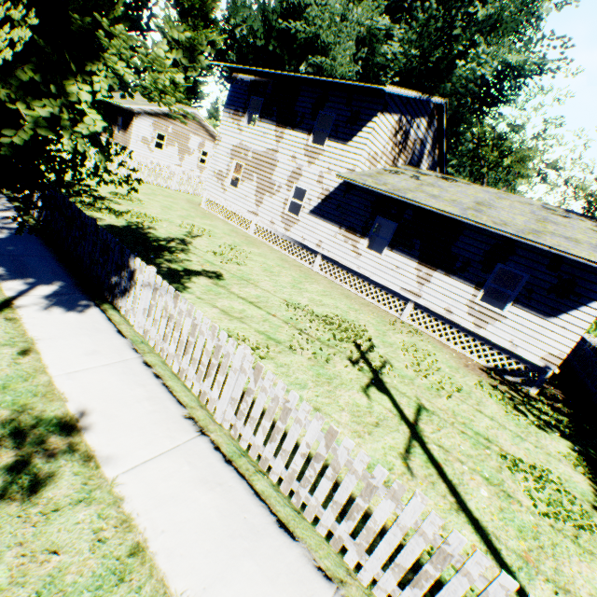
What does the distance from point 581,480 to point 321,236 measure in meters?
12.0

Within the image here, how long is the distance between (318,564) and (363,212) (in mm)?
12663

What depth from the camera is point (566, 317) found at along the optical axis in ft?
31.9

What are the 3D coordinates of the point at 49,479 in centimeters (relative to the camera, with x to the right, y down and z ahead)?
(-238, 174, 286)

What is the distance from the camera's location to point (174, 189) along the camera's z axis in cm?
2314

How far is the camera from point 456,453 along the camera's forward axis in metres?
5.73

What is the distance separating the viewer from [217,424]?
13.8 ft

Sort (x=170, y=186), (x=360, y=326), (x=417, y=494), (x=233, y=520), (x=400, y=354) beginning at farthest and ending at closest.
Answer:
(x=170, y=186)
(x=360, y=326)
(x=400, y=354)
(x=233, y=520)
(x=417, y=494)

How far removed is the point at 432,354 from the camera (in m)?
10.3

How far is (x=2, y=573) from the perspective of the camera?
222 cm

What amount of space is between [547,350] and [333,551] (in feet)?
34.5

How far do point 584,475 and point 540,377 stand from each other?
13.6 feet

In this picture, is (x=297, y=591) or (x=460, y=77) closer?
(x=297, y=591)

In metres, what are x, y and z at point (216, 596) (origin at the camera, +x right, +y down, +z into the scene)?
(-0.70, 2.54, 2.54)

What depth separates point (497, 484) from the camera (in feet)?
17.5

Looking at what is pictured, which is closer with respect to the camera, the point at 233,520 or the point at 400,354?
the point at 233,520

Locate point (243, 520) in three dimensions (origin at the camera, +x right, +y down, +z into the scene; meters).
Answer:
(-0.58, 2.36, 3.17)

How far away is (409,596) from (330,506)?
983 millimetres

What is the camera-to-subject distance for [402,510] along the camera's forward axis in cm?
280

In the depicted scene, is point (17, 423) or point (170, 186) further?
point (170, 186)

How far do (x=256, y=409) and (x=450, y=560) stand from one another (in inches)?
93.6

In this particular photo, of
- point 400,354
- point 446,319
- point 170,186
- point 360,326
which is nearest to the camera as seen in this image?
point 400,354

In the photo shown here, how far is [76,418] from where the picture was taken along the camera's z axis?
352 cm
